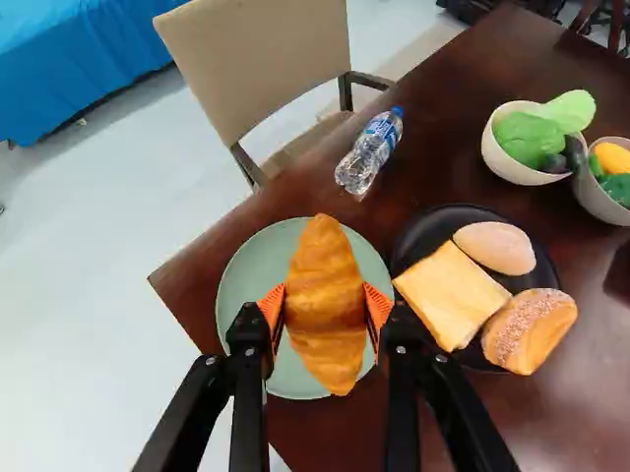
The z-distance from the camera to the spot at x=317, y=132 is 0.842 m.
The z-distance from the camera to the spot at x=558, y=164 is 0.352 m.
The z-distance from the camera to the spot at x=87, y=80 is 1.263 m.
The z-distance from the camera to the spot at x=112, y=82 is 1.348 m.
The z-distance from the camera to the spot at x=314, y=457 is 0.288 m.
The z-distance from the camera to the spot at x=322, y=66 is 0.702 m.
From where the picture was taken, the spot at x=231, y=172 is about 1.314 m away.
